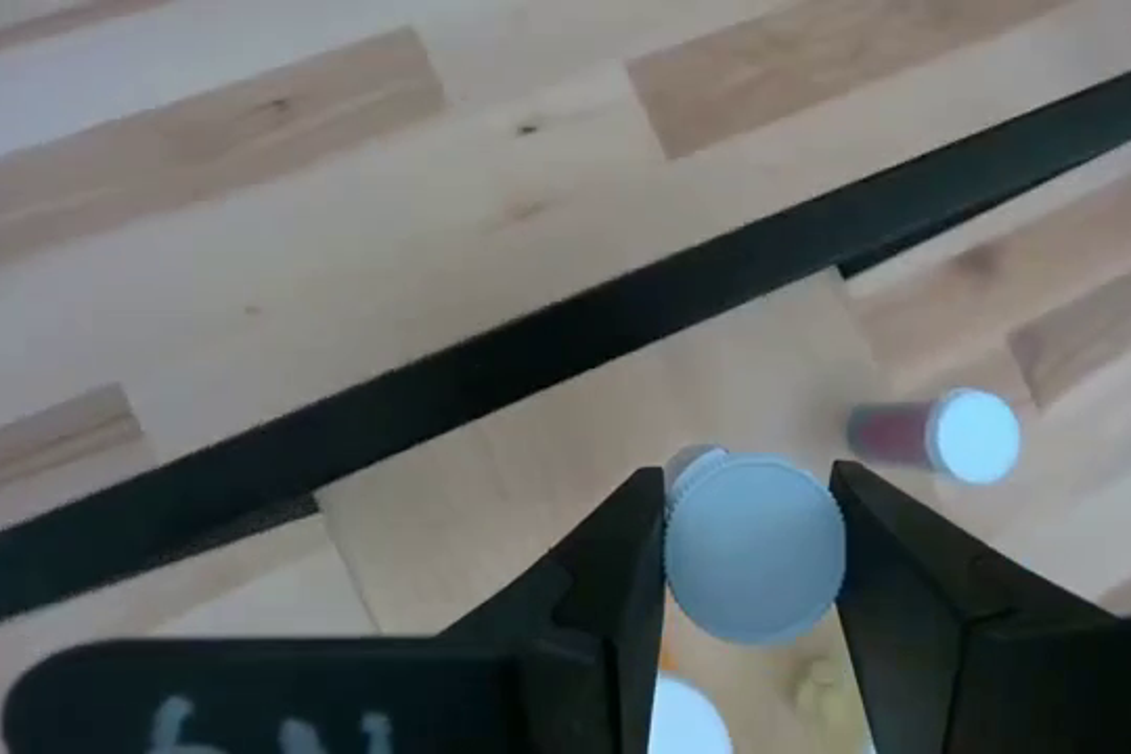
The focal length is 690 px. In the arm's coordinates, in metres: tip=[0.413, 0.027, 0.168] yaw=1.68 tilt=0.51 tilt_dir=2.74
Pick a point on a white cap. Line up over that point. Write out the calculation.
White cap: at (945, 432)
Where the gripper would land: (735, 495)
Offset right in the image ≈ 0.088 m
Offset up in the image ≈ 0.011 m
Image right, in the arm's axes = (cos(yaw), sin(yaw)) = (cos(1.68), sin(1.68)) = (-0.109, 0.994)
Image up, in the arm's axes = (-sin(yaw), cos(yaw)) = (-0.994, -0.109)
Move = offset right × image right + offset up × image up = 0.088 × (-0.109, 0.994) + 0.011 × (-0.994, -0.109) = (-0.021, 0.086) m
New position = tip + move = (0.413, 0.027) + (-0.021, 0.086) = (0.392, 0.113) m
Length of the move = √((-0.021)² + 0.086²) = 0.089 m
Already lined up (within 0.02 m)? 0.089 ≥ 0.02, so no
